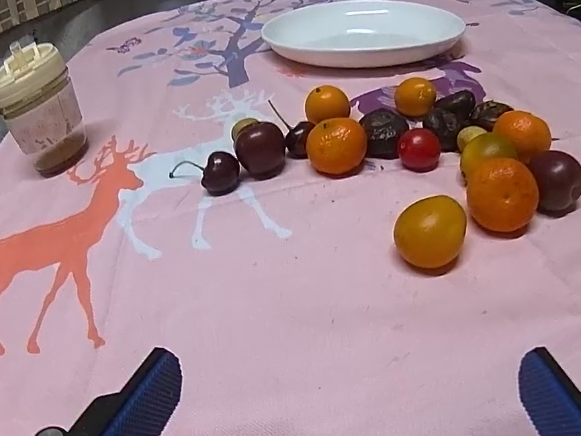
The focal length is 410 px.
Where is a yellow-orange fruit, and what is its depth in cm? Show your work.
Pixel: (430, 231)
Edges: (430, 196), (430, 271)
Apparent span = 271 - 196 = 75 px
Real span ≈ 4.0 cm
Distance from the camera = focal length × real span / apparent span = 410 × 4.0 / 75 = 21.9 cm
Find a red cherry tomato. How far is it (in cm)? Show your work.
Pixel: (419, 149)
Edges: (419, 127), (419, 172)
Apparent span = 172 - 127 = 45 px
Real span ≈ 3.1 cm
Distance from the camera = focal length × real span / apparent span = 410 × 3.1 / 45 = 28.2 cm
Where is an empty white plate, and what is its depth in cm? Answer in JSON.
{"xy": [363, 33], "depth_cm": 51.9}
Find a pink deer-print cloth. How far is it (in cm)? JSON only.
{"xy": [234, 306], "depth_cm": 21.3}
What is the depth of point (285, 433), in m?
0.16
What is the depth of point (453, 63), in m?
0.43
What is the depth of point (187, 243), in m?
0.25
